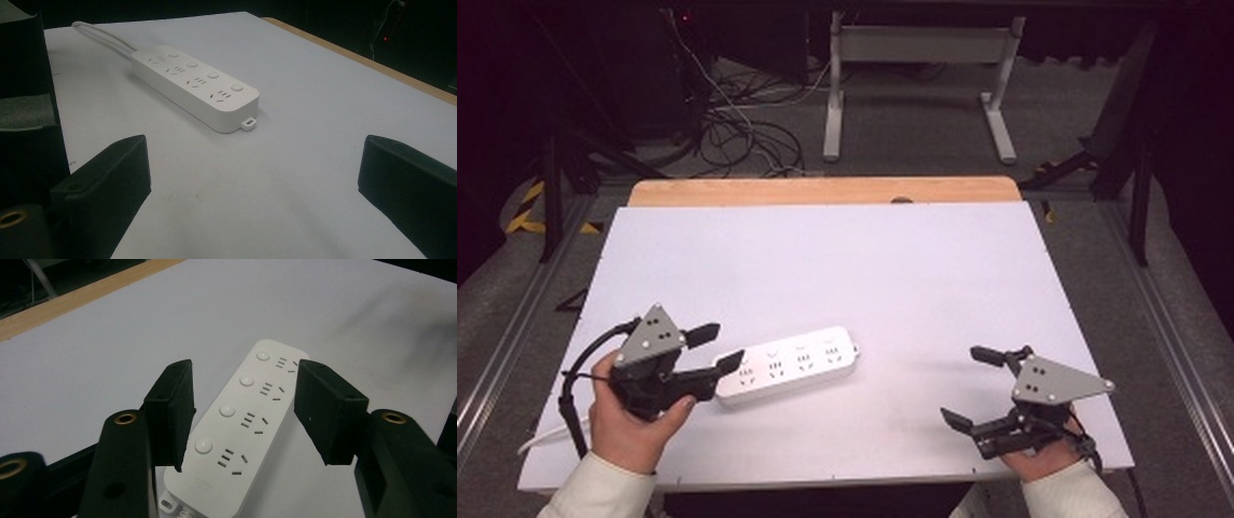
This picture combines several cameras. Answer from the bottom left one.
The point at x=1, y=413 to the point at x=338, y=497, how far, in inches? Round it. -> About 15in.
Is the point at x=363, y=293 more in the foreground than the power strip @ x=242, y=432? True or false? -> false
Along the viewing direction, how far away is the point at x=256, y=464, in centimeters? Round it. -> Approximately 20cm.
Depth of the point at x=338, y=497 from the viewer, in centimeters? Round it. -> The point at x=338, y=497 sits about 21cm away.
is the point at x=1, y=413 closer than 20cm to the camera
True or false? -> false
